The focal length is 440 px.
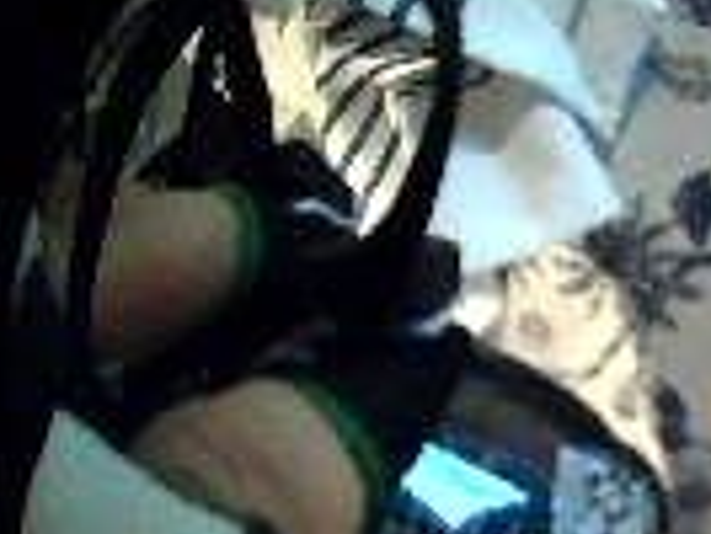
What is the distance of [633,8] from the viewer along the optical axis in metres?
0.109

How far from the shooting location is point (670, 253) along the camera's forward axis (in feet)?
0.360

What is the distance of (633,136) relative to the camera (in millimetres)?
116

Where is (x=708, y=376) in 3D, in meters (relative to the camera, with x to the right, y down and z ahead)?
(0.108, 0.034, 0.102)

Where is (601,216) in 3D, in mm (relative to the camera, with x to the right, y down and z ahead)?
(77, -18, 128)

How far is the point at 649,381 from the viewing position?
0.412ft

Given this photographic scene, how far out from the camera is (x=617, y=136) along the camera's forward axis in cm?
12.1

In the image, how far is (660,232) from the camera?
4.42 inches

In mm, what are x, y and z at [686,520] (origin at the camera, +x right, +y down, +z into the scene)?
(124, 108, 123)

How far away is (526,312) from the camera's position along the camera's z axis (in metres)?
0.177

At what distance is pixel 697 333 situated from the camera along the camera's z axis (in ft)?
0.342

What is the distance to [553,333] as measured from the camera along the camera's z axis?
0.542ft
